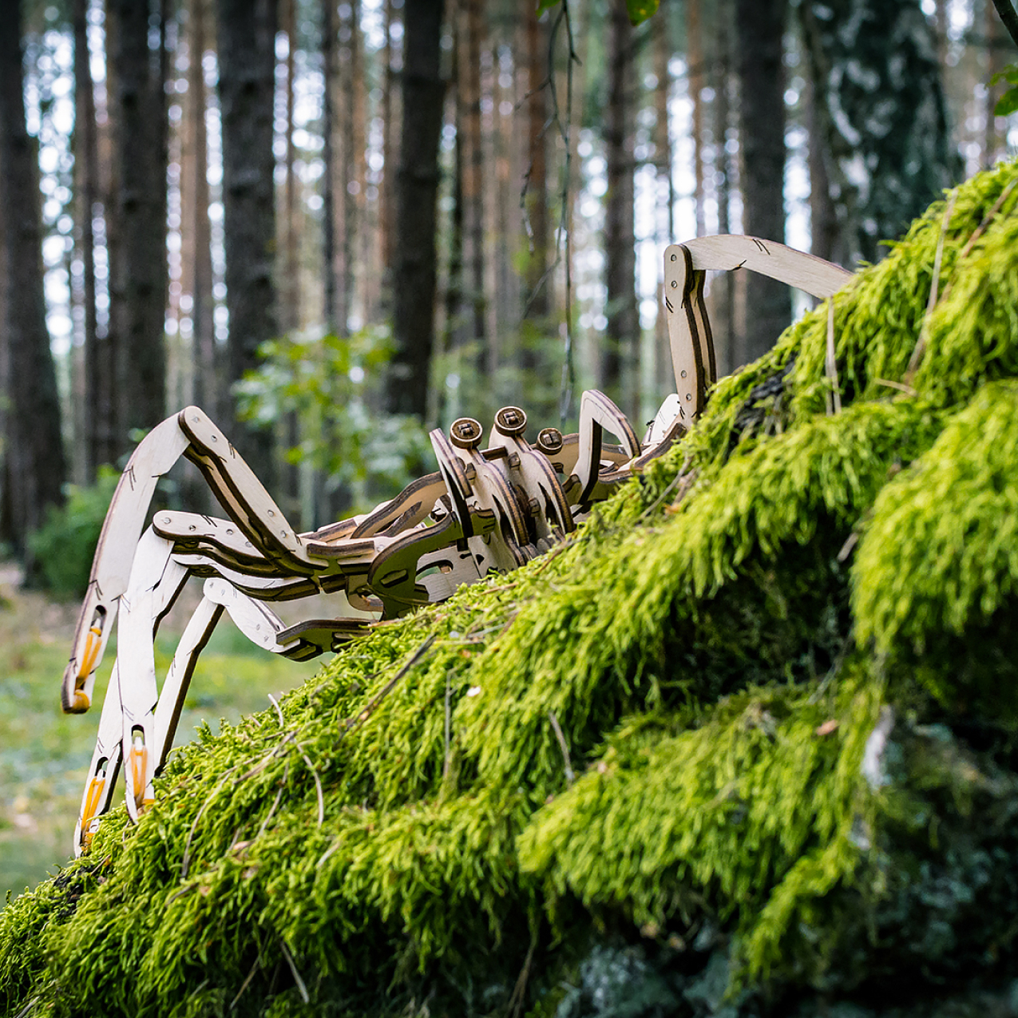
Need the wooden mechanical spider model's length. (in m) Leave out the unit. 0.296
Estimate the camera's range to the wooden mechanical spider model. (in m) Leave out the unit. 0.444
